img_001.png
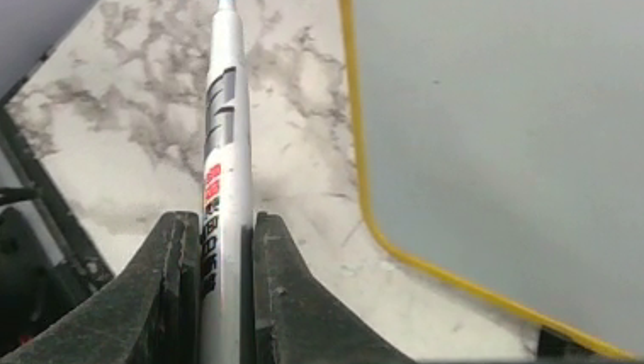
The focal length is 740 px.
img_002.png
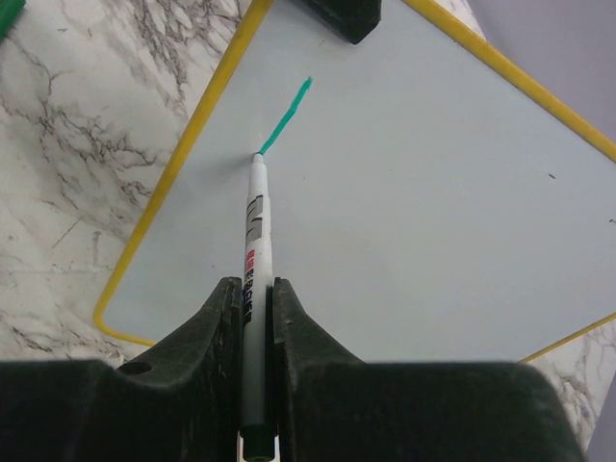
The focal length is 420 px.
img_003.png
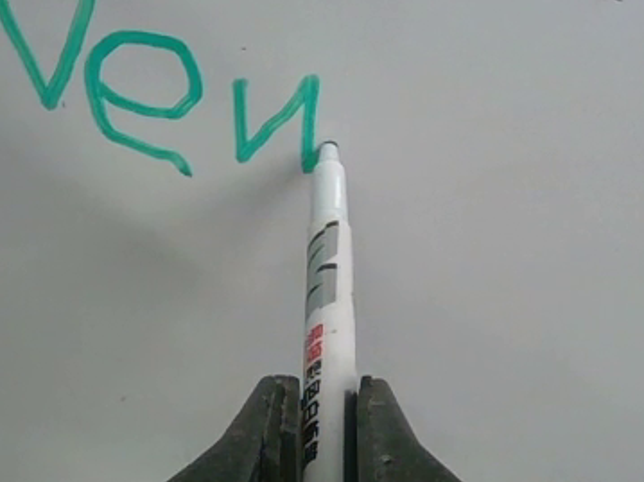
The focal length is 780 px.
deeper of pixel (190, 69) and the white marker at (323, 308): Pixel (190, 69).
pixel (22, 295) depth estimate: 215 millimetres.
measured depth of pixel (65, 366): 233 millimetres.
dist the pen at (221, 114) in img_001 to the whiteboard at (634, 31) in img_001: 153 millimetres.
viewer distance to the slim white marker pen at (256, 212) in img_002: 163 millimetres.
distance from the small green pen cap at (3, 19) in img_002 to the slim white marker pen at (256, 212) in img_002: 269 millimetres.
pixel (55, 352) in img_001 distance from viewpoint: 78 millimetres.
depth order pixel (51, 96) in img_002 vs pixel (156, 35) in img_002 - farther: Pixel (156, 35) in img_002.
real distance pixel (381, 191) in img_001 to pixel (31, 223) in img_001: 332 millimetres.
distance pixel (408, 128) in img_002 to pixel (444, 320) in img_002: 178 millimetres.
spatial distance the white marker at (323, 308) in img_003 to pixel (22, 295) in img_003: 102 millimetres.
